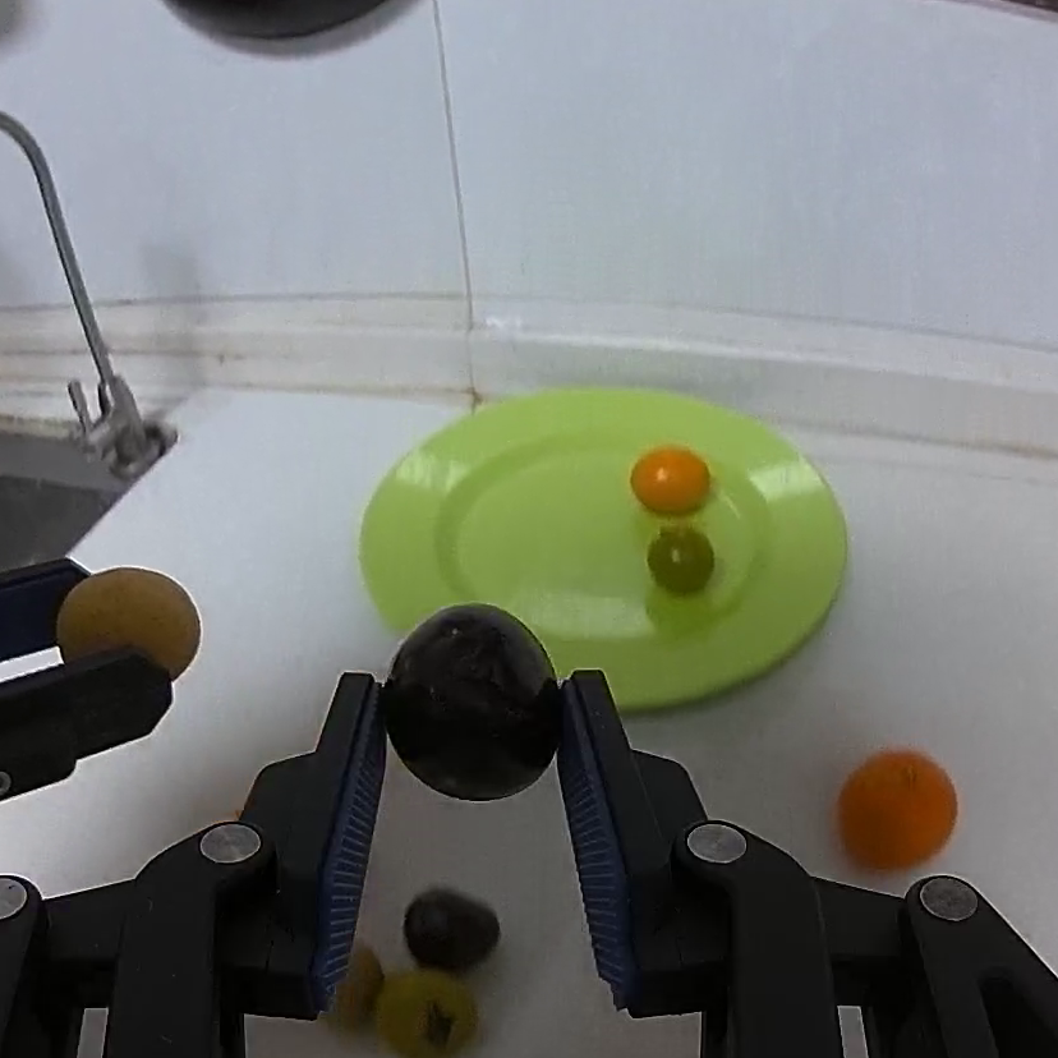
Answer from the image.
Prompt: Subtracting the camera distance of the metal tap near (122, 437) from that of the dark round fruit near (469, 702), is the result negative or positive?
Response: negative

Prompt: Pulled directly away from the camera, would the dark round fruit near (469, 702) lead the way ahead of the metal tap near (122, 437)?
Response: no

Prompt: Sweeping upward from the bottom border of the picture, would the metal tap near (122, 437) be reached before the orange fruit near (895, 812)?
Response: no

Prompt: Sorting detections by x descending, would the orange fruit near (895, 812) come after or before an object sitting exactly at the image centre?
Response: before

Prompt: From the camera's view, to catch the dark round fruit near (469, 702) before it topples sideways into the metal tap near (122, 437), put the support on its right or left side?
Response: left

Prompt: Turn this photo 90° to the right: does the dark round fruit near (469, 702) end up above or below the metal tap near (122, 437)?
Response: below

